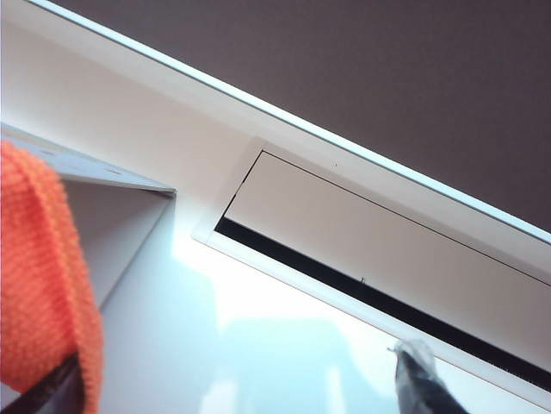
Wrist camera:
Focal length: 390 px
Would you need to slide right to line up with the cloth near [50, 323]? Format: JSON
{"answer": false}
